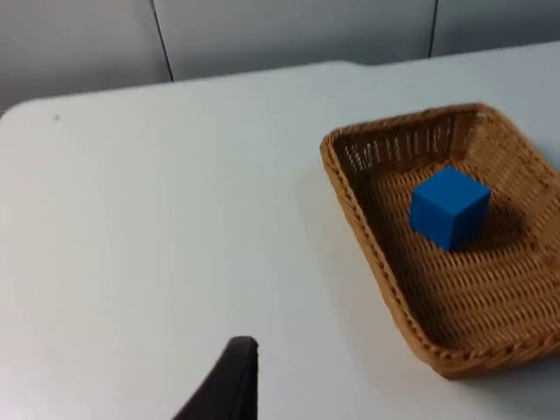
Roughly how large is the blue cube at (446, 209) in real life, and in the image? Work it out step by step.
Actual span ≈ 6.8 cm
Opposite edges: (429, 238), (466, 176)
Span in pixels = √((466 - 429)² + (238 - 176)²) = 72 px
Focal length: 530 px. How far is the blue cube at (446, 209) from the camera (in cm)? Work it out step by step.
Depth = focal length × actual span / span in pixels = 530 × 6.8 / 72 = 50.1 cm
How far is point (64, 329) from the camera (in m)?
0.498
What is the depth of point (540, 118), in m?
0.666
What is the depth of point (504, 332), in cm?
44.8
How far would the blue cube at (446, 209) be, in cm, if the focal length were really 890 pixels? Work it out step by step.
Depth = focal length × actual span / span in pixels = 890 × 6.8 / 72 = 84.1 cm
